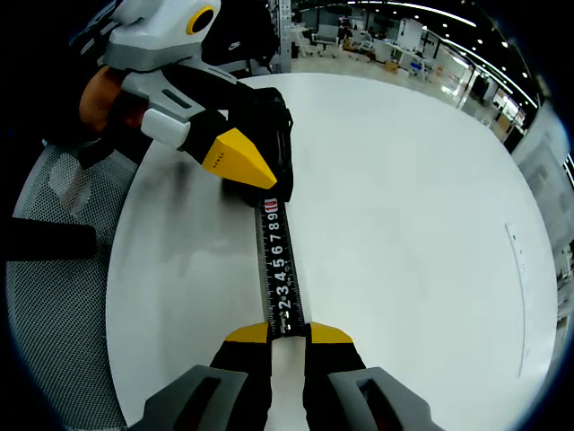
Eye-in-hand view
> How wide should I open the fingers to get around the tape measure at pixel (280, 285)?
2 cm
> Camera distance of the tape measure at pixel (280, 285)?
12 cm
